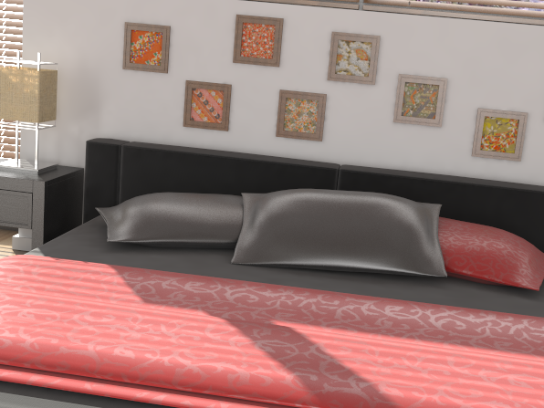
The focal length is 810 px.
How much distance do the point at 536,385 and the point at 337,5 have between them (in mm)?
2273

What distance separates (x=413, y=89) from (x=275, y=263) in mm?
1117

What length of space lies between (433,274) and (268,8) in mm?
1402

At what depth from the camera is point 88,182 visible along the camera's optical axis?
347cm

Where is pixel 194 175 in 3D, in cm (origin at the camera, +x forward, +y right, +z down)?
(338, -32, -12)

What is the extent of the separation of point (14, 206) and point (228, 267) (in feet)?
3.65

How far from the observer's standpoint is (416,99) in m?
3.36

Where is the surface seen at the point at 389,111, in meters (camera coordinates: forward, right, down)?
(3.39, 0.49, -0.39)

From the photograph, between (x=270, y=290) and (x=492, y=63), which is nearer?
(x=270, y=290)

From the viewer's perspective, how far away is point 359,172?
327 centimetres

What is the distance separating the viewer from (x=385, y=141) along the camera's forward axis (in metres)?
3.42

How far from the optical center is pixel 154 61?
3.52 metres

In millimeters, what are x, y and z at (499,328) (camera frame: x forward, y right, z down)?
(2158, 612, 334)

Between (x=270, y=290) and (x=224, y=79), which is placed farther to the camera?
(x=224, y=79)

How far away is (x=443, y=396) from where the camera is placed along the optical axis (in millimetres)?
1644

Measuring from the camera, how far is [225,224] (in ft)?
9.38

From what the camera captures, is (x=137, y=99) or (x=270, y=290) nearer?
(x=270, y=290)

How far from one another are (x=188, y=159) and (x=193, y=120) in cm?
24

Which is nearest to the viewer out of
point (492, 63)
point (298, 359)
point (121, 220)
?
point (298, 359)

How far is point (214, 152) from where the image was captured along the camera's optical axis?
3.38 meters

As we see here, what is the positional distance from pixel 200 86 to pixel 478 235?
138cm

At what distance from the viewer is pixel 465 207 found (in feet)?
10.6

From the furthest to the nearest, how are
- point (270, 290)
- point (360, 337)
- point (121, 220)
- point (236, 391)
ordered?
point (121, 220) > point (270, 290) > point (360, 337) > point (236, 391)
